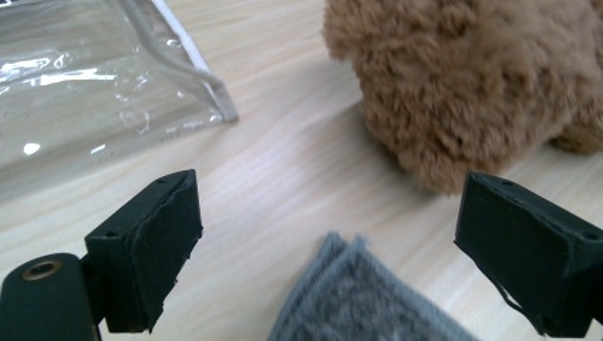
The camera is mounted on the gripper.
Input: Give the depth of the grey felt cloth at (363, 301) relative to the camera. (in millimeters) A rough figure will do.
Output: 176 mm
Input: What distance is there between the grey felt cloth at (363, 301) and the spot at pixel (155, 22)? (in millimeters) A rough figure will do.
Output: 294 mm
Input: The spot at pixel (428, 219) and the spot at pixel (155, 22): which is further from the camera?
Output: the spot at pixel (155, 22)
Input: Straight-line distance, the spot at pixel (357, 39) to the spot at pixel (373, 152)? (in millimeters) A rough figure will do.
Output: 81 mm
